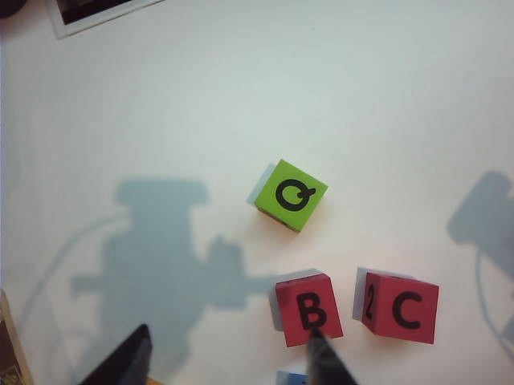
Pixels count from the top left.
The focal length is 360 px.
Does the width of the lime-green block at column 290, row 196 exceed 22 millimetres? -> Yes
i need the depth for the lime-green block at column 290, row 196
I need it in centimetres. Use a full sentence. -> The estimated depth of the lime-green block at column 290, row 196 from the camera is 33.7 centimetres.
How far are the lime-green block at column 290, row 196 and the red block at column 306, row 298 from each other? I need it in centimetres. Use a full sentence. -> The estimated distance from the red block at column 306, row 298 to the lime-green block at column 290, row 196 is 9.3 centimetres.
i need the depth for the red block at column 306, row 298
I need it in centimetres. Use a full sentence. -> The red block at column 306, row 298 is at a depth of 32.4 centimetres.
